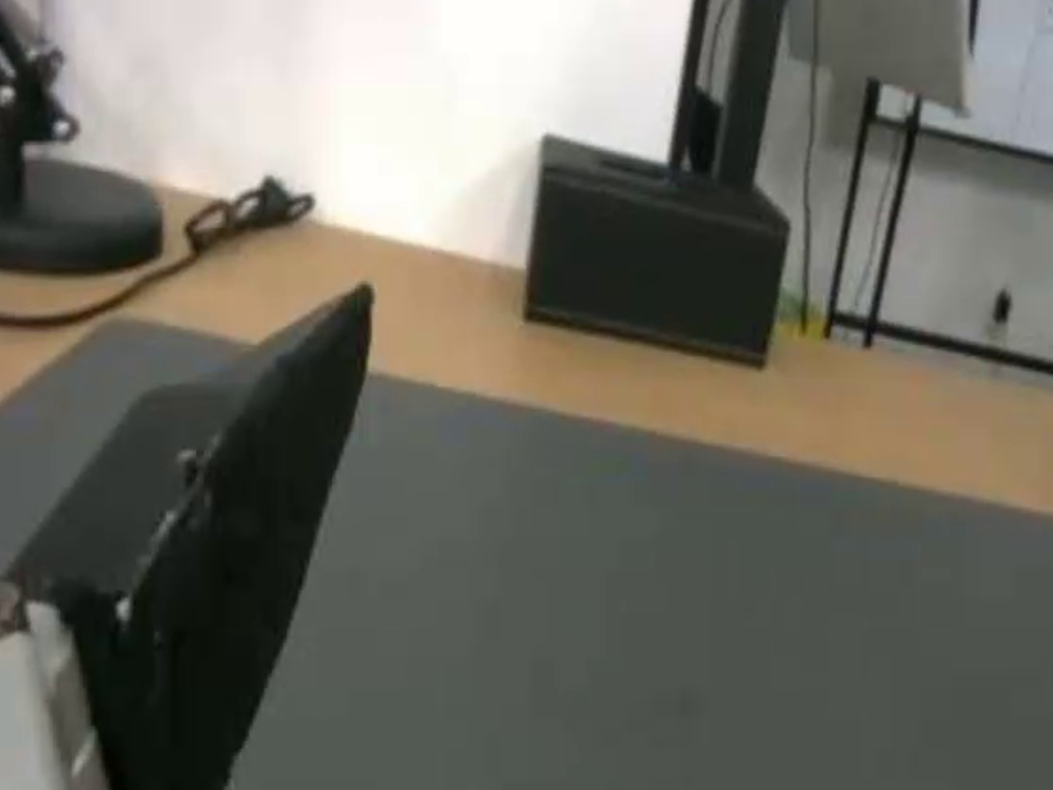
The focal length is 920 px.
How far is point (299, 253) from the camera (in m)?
0.74
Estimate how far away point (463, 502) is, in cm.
47.3
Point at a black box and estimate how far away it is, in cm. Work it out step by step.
Position in the image: (659, 253)
Edge pixels: (533, 226), (779, 275)
Apparent size = √((779 - 533)² + (275 - 226)²) = 251 px
Actual size ≈ 19.7 cm
Distance = focal length × actual size / apparent size = 920 × 19.7 / 251 = 72.2 cm
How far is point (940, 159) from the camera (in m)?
3.08
